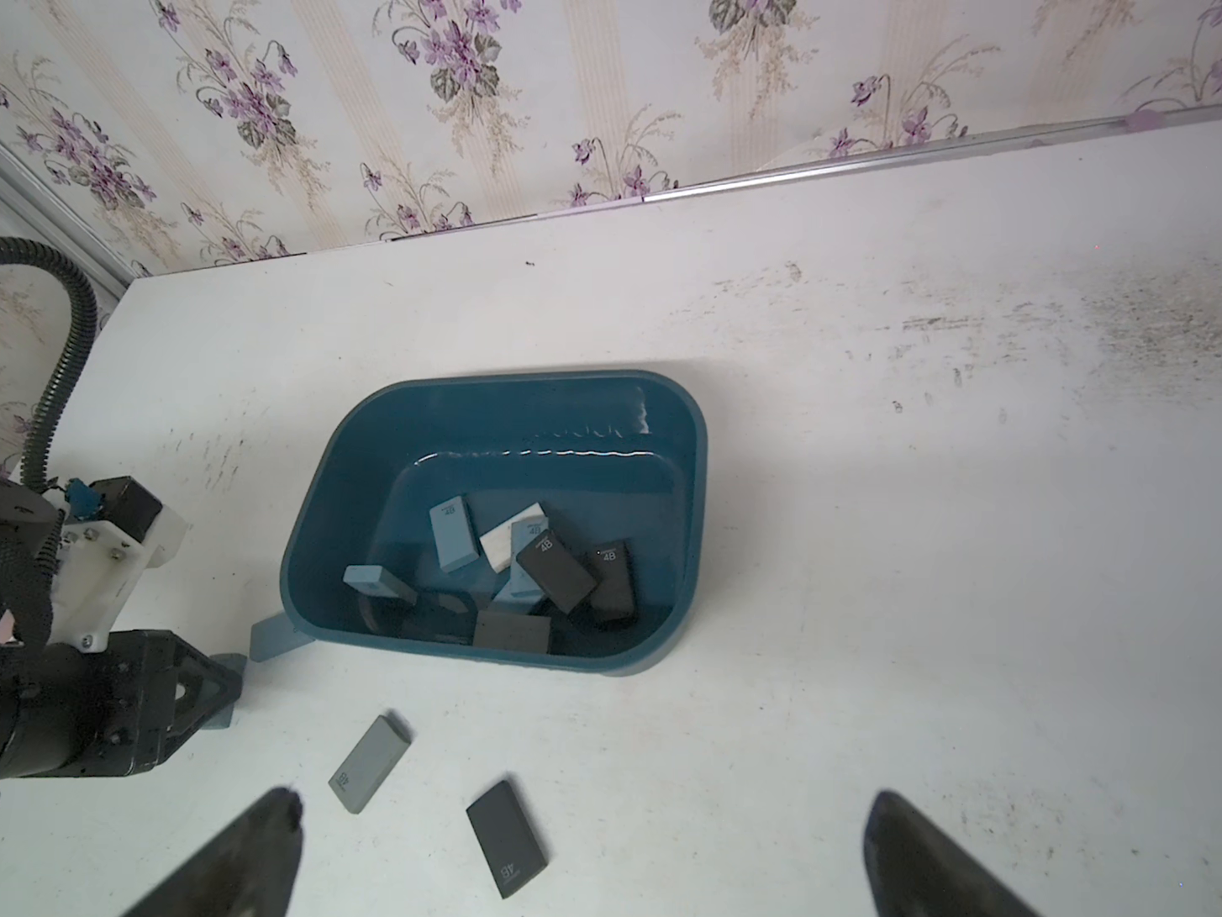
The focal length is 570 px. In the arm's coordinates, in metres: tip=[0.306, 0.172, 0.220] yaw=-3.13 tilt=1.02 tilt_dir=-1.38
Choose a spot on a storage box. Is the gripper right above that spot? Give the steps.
Storage box: at (353, 472)
Spot straight below the gripper: (695, 846)
Gap right in the picture: about -0.203 m
Gap up in the picture: about 0.203 m
Picture right, in the arm's axes = (cos(yaw), sin(yaw)) = (cos(-3.13), sin(-3.13)) = (-1.000, -0.012)
Picture up, in the arm's axes = (-sin(yaw), cos(yaw)) = (0.012, -1.000)
Move = gap right * picture right + gap up * picture up = -0.203 * (-1.000, -0.012) + 0.203 * (0.012, -1.000) = (0.205, -0.201) m
Goal = tip + move = (0.306, 0.172) + (0.205, -0.201) = (0.511, -0.029) m
Length of the move = sqrt(0.205^2 + (-0.201)^2) = 0.287 m
Lined up (within 0.02 m)? 0.287 >= 0.02, so no
